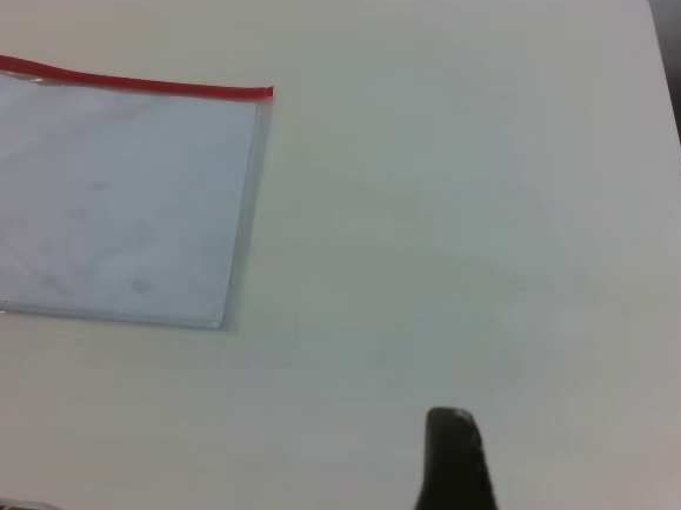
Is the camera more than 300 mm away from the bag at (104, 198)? yes
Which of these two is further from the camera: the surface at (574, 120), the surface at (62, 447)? the surface at (574, 120)
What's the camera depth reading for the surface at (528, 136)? 624 mm
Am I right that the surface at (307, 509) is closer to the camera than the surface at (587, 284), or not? yes
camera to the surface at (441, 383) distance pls 498 mm
